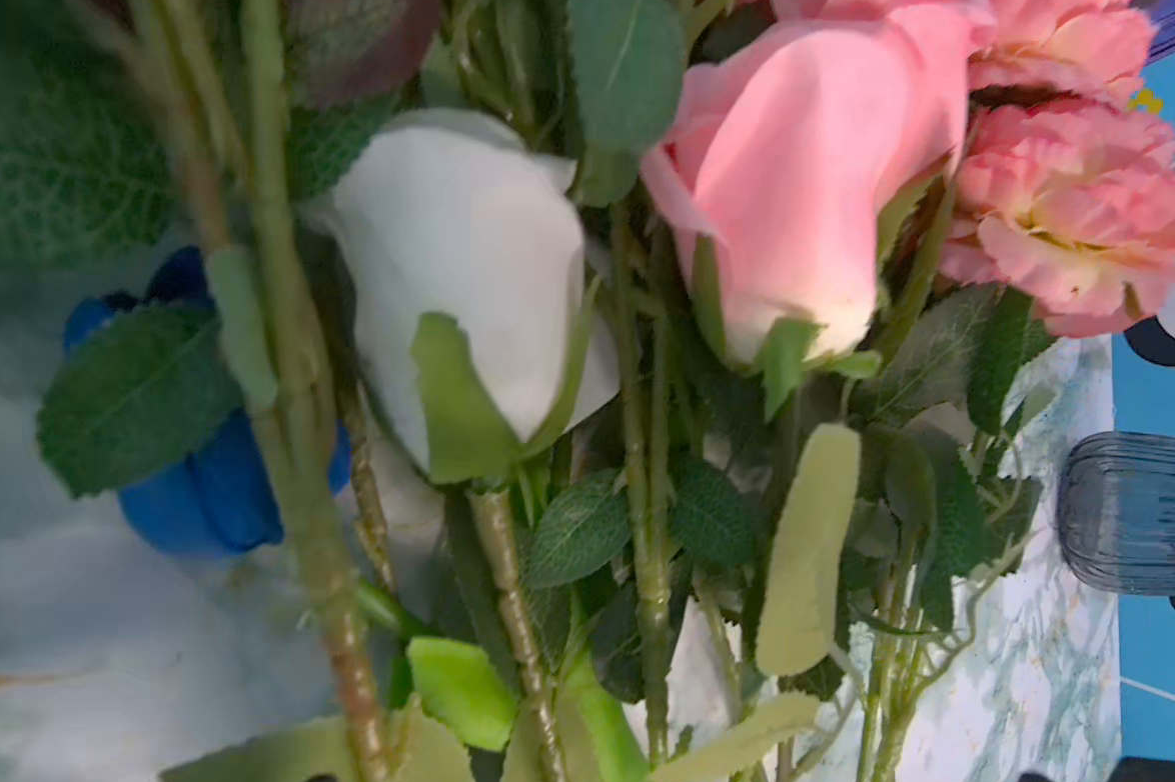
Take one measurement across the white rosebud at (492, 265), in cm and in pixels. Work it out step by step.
Real span ≈ 4.1 cm
Opposite edges: (356, 316), (582, 233)
Span in pixels = √((582 - 356)² + (316 - 233)²) = 241 px
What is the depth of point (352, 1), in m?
0.097
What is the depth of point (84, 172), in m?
0.091
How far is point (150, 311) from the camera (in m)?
0.096
